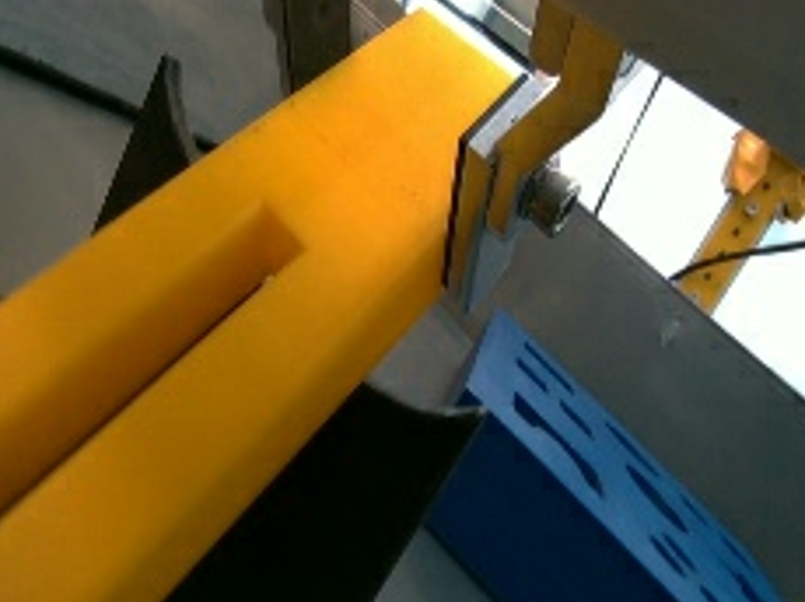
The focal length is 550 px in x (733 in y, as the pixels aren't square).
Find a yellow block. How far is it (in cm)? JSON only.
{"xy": [344, 187], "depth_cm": 12.2}
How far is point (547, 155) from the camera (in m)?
0.098
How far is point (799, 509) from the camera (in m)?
0.436
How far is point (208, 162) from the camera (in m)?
0.123
